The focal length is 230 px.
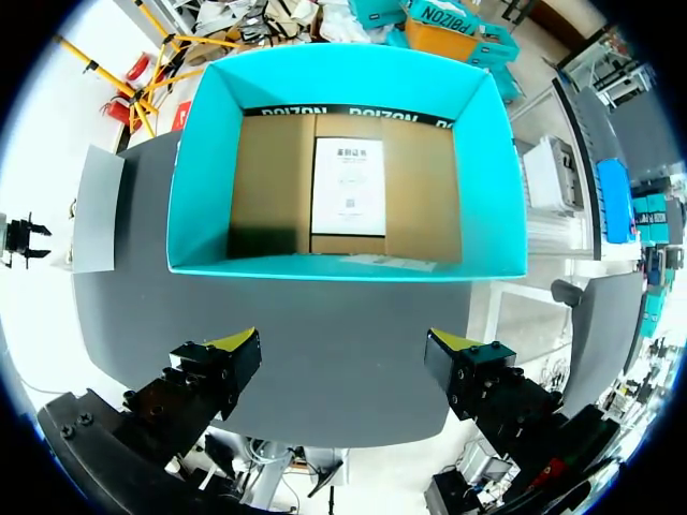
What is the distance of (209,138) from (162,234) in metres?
0.236

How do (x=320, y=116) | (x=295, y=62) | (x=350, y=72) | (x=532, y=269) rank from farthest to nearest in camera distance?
(x=532, y=269)
(x=320, y=116)
(x=350, y=72)
(x=295, y=62)

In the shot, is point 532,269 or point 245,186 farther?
point 532,269

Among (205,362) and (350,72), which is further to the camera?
(350,72)

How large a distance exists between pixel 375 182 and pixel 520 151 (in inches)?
14.11

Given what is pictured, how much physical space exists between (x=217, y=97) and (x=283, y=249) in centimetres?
26.6

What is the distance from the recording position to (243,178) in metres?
0.340

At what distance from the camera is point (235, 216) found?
34.1 centimetres

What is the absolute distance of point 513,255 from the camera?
221mm

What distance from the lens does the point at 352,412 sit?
0.354 meters

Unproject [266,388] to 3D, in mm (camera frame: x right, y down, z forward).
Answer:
(-146, 250, 351)

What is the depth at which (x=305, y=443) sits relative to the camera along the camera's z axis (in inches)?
13.94

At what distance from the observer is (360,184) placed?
1.138ft

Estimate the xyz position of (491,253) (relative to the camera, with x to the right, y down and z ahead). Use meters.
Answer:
(0.203, -0.002, 0.269)

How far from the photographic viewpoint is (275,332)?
13.79 inches

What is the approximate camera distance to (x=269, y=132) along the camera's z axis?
33.9 cm

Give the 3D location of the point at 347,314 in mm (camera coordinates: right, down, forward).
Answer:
(3, 95, 352)

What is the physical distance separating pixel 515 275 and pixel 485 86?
26.4 centimetres

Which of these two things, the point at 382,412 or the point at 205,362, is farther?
the point at 382,412

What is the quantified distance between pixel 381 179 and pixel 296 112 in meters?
0.191

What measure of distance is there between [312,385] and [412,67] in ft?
1.716

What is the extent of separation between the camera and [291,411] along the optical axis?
0.352m

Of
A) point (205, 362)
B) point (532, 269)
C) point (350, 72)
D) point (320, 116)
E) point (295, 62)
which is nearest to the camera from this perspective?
point (205, 362)
